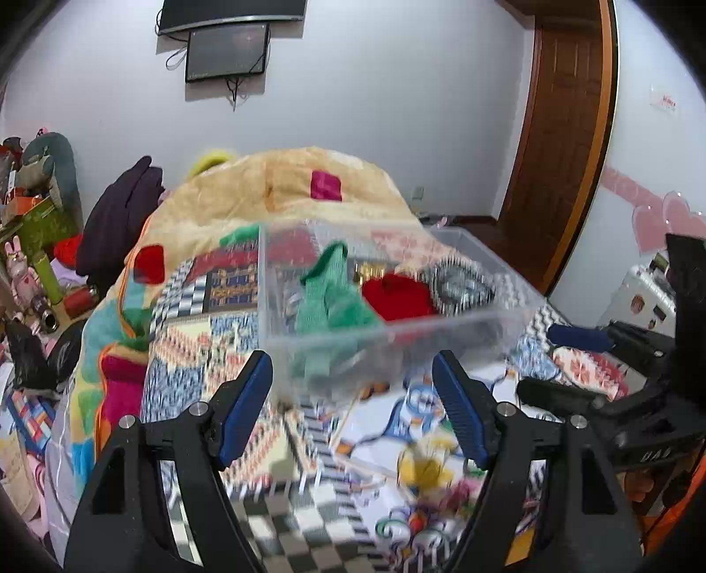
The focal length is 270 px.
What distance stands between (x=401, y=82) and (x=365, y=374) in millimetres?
1655

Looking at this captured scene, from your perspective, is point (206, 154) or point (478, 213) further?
point (478, 213)

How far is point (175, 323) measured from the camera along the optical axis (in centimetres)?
22.9

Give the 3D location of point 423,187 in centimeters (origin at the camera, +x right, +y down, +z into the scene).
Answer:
(48.7, -67.4, 176.5)

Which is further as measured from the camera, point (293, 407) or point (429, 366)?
point (429, 366)

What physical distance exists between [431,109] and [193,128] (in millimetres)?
1391

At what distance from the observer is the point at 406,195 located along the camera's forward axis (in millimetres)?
1757

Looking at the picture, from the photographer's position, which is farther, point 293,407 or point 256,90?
point 256,90

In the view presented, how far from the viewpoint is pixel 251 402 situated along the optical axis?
0.086 metres

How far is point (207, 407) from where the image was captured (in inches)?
2.78

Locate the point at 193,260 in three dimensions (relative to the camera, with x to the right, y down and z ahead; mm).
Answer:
(-275, -41, 410)

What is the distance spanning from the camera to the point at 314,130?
1.290 m

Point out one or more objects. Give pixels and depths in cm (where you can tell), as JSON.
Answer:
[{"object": "dark garment", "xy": [124, 216], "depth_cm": 49.0}, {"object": "folded yellow quilt", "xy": [300, 185], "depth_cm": 63.0}, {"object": "patterned bedspread", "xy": [374, 440], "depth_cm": 17.2}, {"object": "wooden door", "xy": [559, 132], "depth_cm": 128.1}, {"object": "clear plastic bin", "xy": [493, 325]}]

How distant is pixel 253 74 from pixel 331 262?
1.301 metres

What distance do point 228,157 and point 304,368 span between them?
139.3 cm

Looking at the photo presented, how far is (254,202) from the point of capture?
0.586m

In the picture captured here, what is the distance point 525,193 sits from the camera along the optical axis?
5.777 feet

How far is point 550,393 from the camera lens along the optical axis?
100 mm
